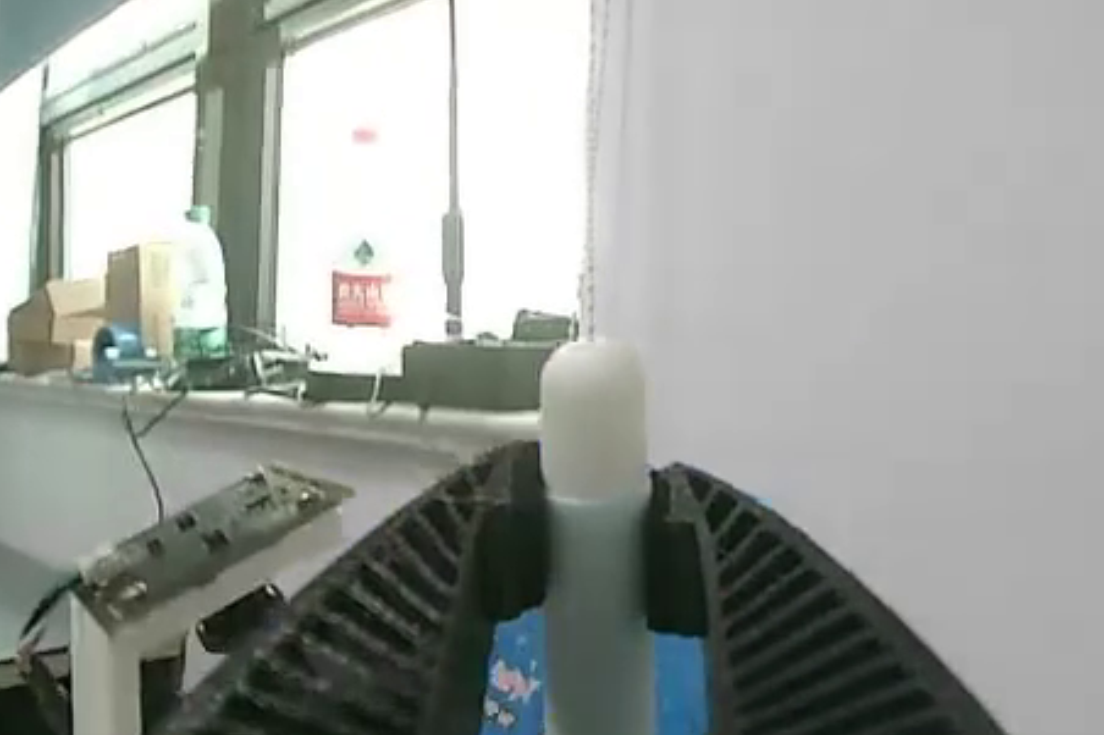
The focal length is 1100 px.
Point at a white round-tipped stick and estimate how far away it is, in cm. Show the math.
Pixel: (599, 658)
Opposite edges: (545, 594), (643, 593)
Apparent size = sqrt((643 - 545)^2 + (594 - 593)^2) = 98 px
Actual size: about 1.1 cm
Distance = focal length * actual size / apparent size = 1100 * 1.1 / 98 = 12.3 cm
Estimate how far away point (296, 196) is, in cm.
133.1
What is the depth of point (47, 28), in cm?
179.7
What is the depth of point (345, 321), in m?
0.987
